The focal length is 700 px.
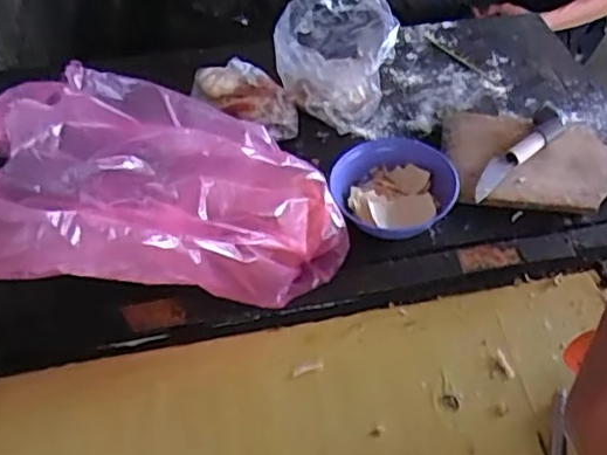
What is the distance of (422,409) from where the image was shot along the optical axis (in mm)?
685

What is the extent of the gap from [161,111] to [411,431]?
41.0 centimetres

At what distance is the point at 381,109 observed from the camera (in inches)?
38.28

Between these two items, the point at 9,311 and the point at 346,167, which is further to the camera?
the point at 346,167

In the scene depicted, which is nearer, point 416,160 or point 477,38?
point 416,160

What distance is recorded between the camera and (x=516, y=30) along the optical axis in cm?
107.2

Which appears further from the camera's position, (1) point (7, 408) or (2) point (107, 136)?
(1) point (7, 408)

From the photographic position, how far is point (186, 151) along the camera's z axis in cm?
66.2

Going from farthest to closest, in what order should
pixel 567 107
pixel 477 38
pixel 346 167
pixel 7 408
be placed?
pixel 477 38, pixel 567 107, pixel 346 167, pixel 7 408

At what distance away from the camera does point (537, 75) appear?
100.5cm

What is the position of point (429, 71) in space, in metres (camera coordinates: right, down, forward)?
(0.189, -0.233, 1.024)

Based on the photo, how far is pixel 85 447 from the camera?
67.3cm

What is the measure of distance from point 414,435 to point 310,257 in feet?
0.707

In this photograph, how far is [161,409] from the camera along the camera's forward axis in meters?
0.701

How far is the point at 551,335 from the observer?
2.399ft

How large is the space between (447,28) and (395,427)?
2.200ft

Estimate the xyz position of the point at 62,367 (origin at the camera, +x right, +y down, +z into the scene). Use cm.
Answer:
(-24.3, 14.1, 73.5)

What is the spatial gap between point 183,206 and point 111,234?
4.56 inches

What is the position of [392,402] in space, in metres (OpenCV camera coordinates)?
(0.088, 0.172, 0.691)

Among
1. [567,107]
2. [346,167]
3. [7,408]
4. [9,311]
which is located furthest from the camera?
[567,107]

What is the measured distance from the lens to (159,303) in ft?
2.478

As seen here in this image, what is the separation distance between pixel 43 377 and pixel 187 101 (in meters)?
0.315

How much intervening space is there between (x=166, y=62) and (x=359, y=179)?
1.396 feet
